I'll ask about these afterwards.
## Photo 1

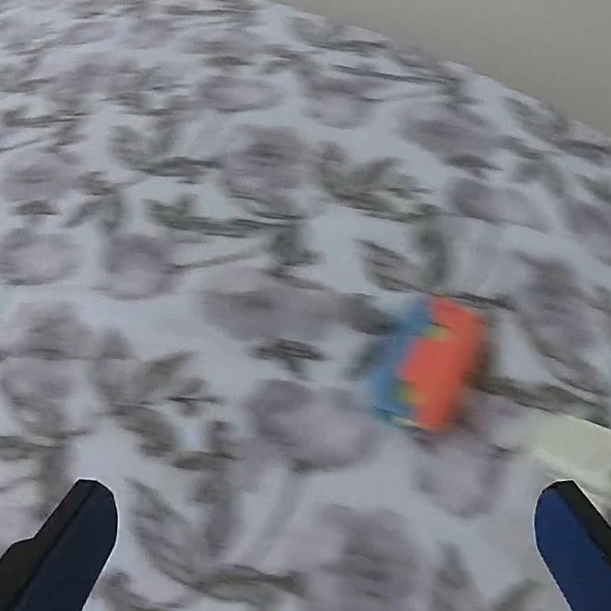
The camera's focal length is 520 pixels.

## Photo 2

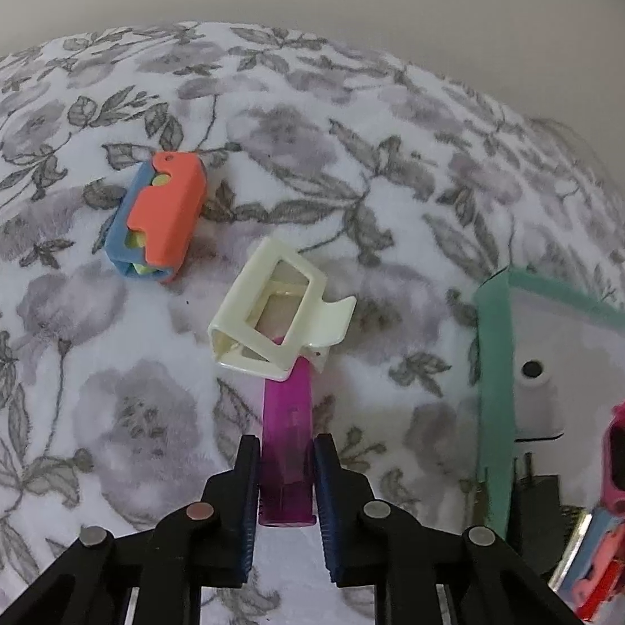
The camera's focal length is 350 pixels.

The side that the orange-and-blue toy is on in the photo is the left.
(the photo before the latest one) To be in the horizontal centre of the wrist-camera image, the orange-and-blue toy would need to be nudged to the left.
